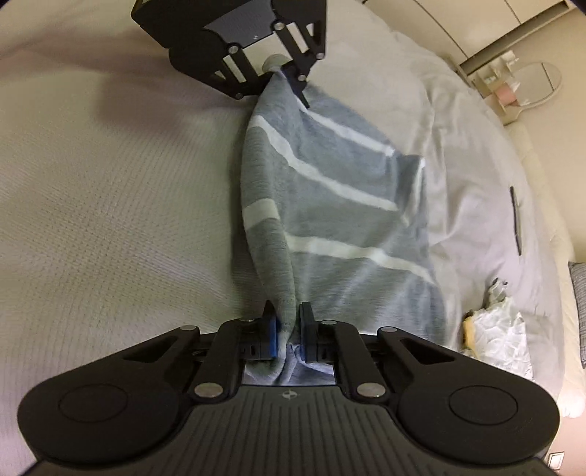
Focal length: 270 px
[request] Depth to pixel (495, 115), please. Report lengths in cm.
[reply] 87.3 cm.
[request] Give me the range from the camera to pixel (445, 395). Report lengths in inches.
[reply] Roughly 2.0 in.
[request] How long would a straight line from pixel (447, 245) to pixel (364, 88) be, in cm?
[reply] I get 25.4 cm.
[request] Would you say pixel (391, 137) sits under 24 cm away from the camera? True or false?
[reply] false
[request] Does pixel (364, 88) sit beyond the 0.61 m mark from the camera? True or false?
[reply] false
